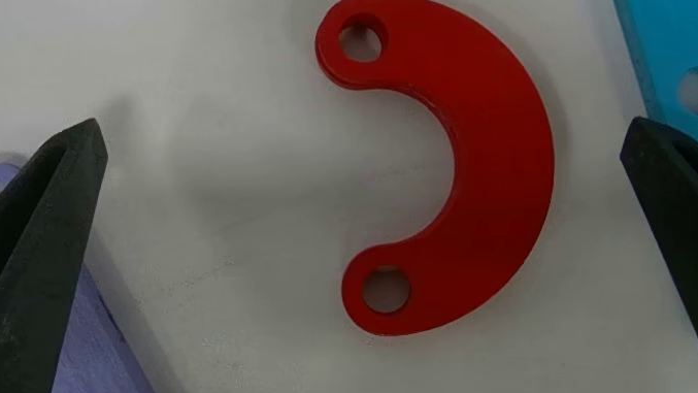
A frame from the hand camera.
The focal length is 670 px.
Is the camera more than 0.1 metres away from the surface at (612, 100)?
yep
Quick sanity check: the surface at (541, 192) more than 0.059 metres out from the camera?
yep
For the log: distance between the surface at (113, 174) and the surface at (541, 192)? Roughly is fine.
roughly 0.09 metres
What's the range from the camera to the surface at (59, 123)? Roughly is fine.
roughly 0.14 metres
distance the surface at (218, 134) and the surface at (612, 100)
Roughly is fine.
roughly 0.09 metres
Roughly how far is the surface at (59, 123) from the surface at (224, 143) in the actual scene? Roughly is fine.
roughly 0.04 metres
